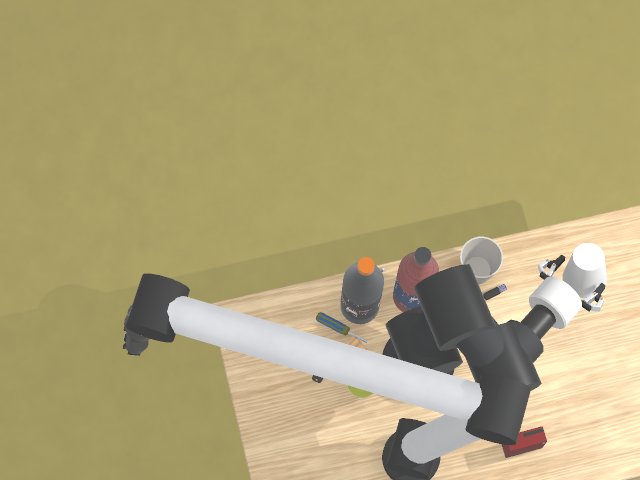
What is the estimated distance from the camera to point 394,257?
4.686 meters

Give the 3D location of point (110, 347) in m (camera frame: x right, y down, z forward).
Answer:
(-0.486, 0.249, 4.615)

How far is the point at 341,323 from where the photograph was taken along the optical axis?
3.824 m

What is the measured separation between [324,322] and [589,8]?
1.424 metres

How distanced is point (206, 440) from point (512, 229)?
0.877 m

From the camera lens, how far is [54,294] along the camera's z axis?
4647 millimetres

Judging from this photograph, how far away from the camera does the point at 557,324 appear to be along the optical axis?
3535mm

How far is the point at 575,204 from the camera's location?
186.19 inches

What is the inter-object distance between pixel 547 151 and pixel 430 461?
4.360 feet

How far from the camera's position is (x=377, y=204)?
15.486 feet

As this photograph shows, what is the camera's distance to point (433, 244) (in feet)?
15.408

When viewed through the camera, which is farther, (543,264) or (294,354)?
(543,264)

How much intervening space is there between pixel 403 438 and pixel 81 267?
1287 mm

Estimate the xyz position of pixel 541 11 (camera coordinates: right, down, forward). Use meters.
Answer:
(0.541, -0.558, 4.861)

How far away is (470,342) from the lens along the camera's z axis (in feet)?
11.229

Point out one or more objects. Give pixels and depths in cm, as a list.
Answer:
- cup [585,269]: 352.5 cm
- box [526,442]: 370.8 cm

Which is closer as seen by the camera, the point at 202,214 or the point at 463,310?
the point at 463,310

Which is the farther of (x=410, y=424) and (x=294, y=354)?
(x=410, y=424)
